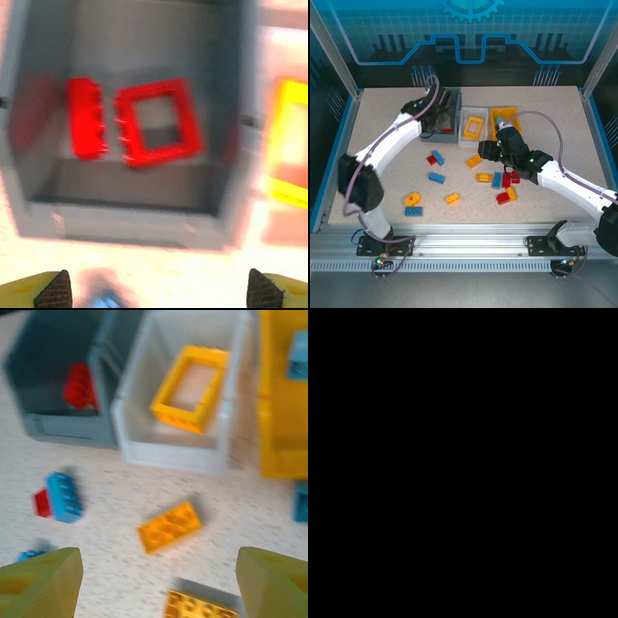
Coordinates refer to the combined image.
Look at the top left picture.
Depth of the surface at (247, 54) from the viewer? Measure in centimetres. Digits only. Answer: 19.4
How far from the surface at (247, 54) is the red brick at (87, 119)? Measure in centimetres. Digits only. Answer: 13.3
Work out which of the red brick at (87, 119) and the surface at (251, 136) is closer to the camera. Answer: surface at (251, 136)
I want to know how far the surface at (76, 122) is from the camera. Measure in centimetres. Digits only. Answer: 26.3
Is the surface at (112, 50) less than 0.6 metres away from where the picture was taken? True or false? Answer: true
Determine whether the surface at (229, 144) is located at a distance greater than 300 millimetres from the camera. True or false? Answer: false
